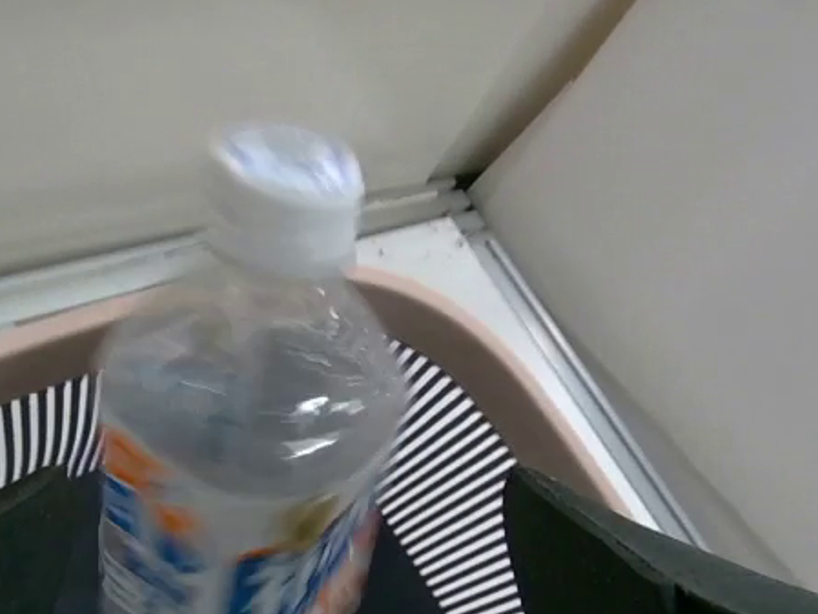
sideways move to the bin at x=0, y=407 = Left: 8.2 cm
remaining TCP advance to the bin = 4.4 cm
